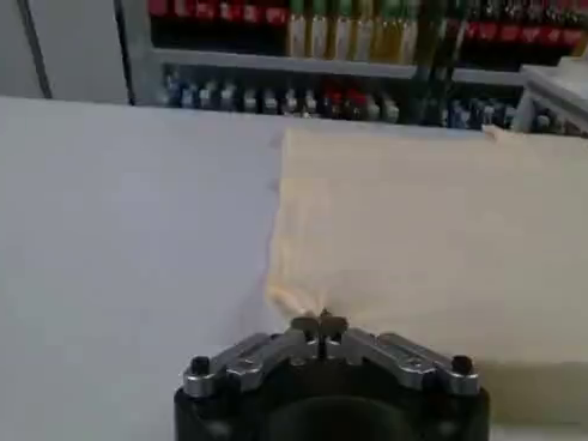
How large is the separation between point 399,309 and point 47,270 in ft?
0.928

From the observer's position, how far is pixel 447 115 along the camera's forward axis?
141.9 centimetres

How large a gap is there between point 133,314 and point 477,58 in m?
1.392

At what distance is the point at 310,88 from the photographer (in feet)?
4.821

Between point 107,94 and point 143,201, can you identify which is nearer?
point 143,201

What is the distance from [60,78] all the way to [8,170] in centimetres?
173.9

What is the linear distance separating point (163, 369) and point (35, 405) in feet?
0.243

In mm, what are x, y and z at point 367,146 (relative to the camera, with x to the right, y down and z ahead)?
(102, -103, 552)

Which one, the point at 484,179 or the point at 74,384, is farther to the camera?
the point at 484,179

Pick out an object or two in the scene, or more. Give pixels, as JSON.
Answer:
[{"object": "shirt", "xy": [473, 227]}]

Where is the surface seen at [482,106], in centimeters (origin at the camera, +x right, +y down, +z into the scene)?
(67.5, -41.1, 141.7)

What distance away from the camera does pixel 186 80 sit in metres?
1.475

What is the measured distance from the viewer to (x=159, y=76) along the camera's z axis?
1395 mm

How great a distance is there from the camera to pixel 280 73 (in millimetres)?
1479

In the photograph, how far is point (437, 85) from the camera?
1236mm

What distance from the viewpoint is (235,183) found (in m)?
0.455

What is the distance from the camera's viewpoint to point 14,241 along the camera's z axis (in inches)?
13.63

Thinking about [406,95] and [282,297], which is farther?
[406,95]
